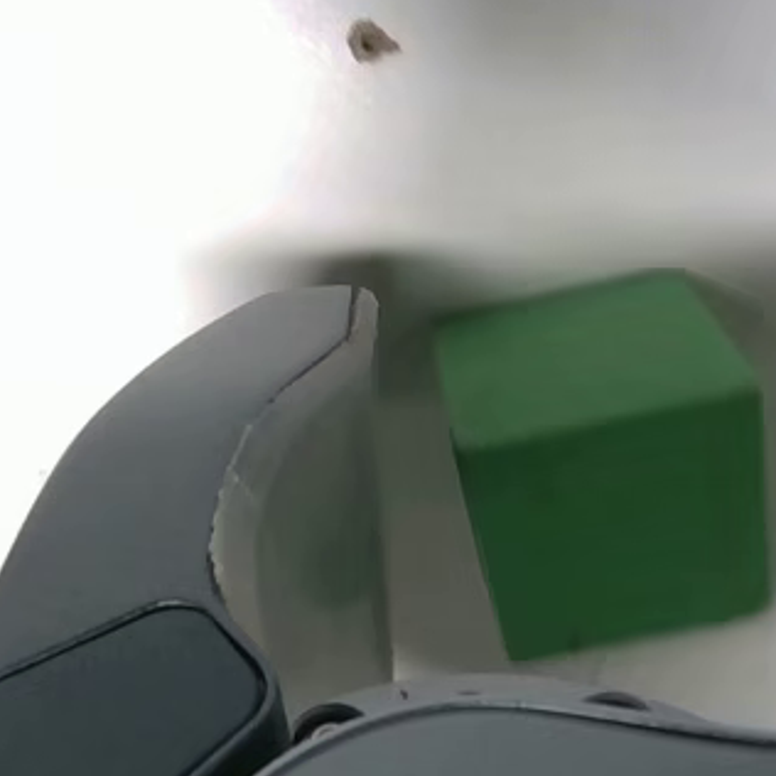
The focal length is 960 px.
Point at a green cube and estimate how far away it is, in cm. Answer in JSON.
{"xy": [602, 403], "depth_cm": 12.7}
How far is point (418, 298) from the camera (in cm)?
15.3
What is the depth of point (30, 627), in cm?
7.4
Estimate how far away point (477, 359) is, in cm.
14.2
